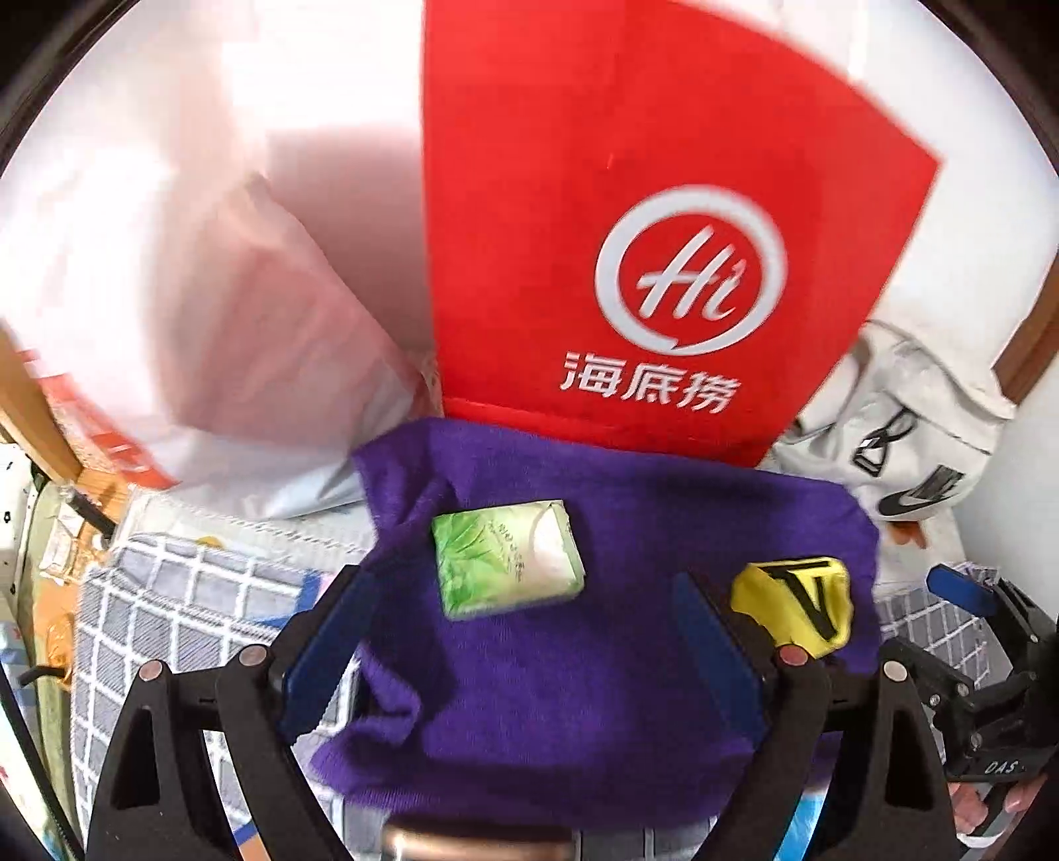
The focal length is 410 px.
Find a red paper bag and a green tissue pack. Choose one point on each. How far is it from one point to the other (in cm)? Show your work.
Red paper bag: pixel (670, 216), depth ≈ 12.7 cm
Green tissue pack: pixel (505, 557), depth ≈ 20.9 cm
Offset in the image plane ≈ 15.7 cm
Depth offset = 20.9 - 12.7 = 8.2 cm
Straight-line distance = √(offset in the image plane² + depth offset²) = √(15.7² + 8.2²) = 17.7 cm
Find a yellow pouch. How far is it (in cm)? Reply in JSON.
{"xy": [799, 599], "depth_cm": 21.0}
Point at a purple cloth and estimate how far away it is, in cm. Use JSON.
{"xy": [575, 712], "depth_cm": 18.6}
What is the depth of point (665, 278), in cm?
15.0
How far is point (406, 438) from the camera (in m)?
0.22
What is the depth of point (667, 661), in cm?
20.5
